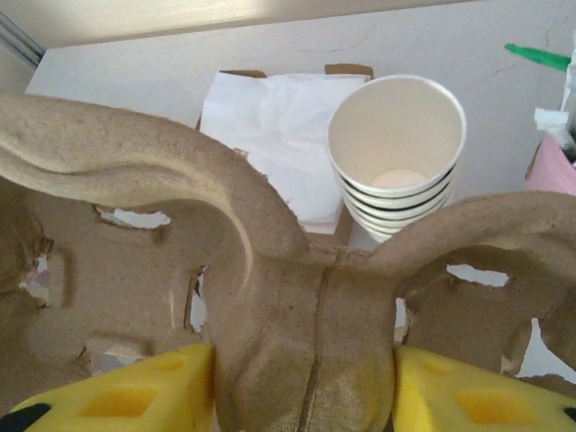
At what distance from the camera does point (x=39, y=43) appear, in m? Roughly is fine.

About 0.80 m.

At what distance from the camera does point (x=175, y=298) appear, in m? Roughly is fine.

About 0.11 m.

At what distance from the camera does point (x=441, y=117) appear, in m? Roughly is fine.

About 0.26 m.

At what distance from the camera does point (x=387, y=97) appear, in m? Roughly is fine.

About 0.28 m.

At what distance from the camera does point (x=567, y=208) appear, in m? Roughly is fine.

About 0.07 m.

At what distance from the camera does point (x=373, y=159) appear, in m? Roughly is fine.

About 0.33 m.

